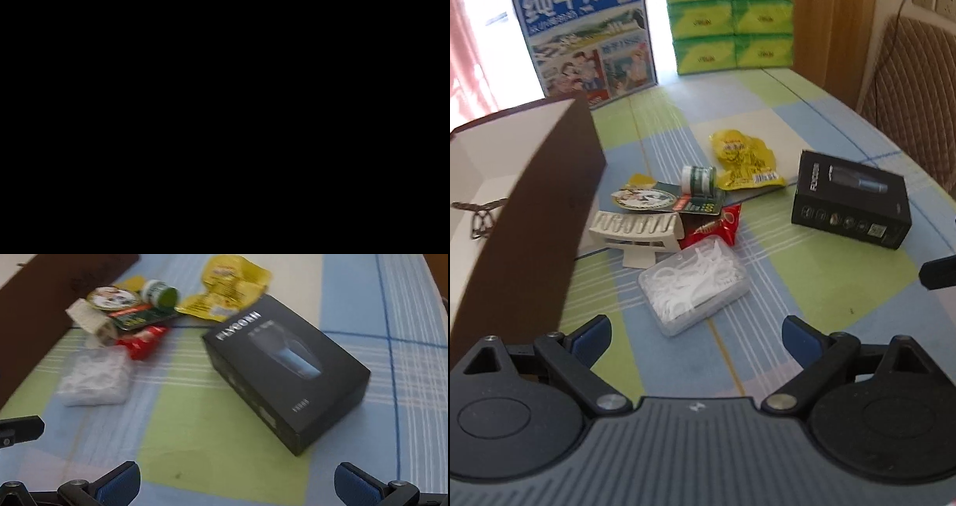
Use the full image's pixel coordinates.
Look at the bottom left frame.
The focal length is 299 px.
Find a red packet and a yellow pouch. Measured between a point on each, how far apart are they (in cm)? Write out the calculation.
Red packet: pixel (141, 341), depth ≈ 29.3 cm
Yellow pouch: pixel (228, 282), depth ≈ 32.7 cm
Offset in the image plane ≈ 11.6 cm
Depth offset = 32.7 - 29.3 = 3.4 cm
Straight-line distance = sqrt(offset in the image plane^2 + depth offset^2) = sqrt(11.6^2 + 3.4^2) = 12.1 cm
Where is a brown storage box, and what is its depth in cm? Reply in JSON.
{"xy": [40, 304], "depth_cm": 31.0}
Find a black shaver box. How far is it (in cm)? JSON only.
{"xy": [286, 373], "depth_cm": 22.7}
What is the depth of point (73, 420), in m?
0.287
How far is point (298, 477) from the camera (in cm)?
22.7
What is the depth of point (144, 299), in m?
0.321
